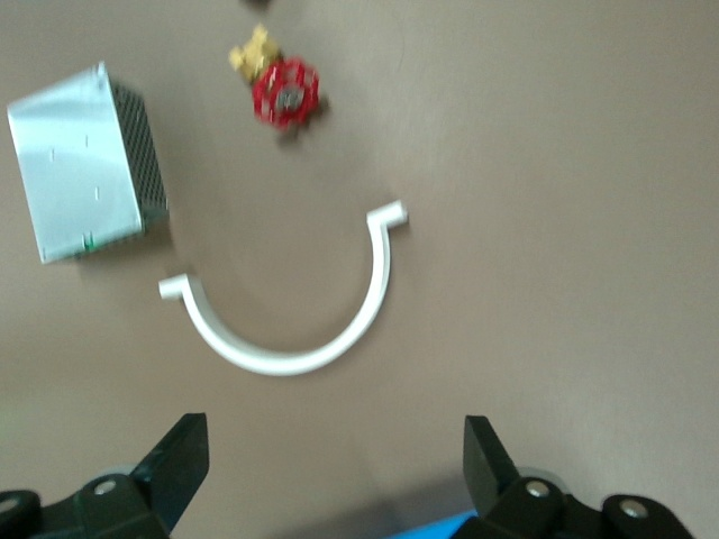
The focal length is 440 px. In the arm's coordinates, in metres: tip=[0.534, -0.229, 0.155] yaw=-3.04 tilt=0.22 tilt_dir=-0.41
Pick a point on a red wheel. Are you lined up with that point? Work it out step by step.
Red wheel: pixel (285, 94)
Spot straight below the gripper: (391, 361)
Error right in the image ≈ -0.065 m
Error up in the image ≈ 0.192 m
Image right, in the arm's axes = (cos(yaw), sin(yaw)) = (cos(-3.04), sin(-3.04)) = (-0.995, -0.101)
Image up, in the arm's axes = (-sin(yaw), cos(yaw)) = (0.101, -0.995)
Move = error right · image right + error up · image up = -0.065 · (-0.995, -0.101) + 0.192 · (0.101, -0.995) = (0.084, -0.184) m
Target = tip + move = (0.534, -0.229) + (0.084, -0.184) = (0.618, -0.413) m
Length of the move = √(0.084² + (-0.184)²) = 0.202 m
Lined up (within 0.02 m)? 0.202 ≥ 0.02, so no
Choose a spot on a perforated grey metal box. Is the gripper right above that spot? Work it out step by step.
Perforated grey metal box: pixel (81, 131)
Spot straight below the gripper: (391, 361)
Error right in the image ≈ -0.234 m
Error up in the image ≈ 0.181 m
Image right, in the arm's axes = (cos(yaw), sin(yaw)) = (cos(-3.04), sin(-3.04)) = (-0.995, -0.101)
Image up, in the arm's axes = (-sin(yaw), cos(yaw)) = (0.101, -0.995)
Move = error right · image right + error up · image up = -0.234 · (-0.995, -0.101) + 0.181 · (0.101, -0.995) = (0.251, -0.156) m
Target = tip + move = (0.534, -0.229) + (0.251, -0.156) = (0.785, -0.385) m
Length of the move = √(0.251² + (-0.156)²) = 0.296 m
Lined up (within 0.02 m)? 0.296 ≥ 0.02, so no
